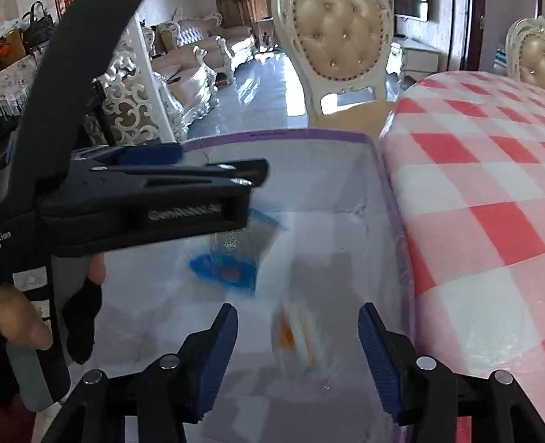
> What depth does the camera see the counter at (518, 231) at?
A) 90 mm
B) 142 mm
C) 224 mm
B
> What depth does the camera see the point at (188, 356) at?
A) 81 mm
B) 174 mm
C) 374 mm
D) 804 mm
A
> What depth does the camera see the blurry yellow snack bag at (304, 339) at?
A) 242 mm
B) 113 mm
A
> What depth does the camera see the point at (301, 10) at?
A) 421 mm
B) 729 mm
B
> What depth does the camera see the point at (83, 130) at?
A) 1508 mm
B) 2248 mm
A
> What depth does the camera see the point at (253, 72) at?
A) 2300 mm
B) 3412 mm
B
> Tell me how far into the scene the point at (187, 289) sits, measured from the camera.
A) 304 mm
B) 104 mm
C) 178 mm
A
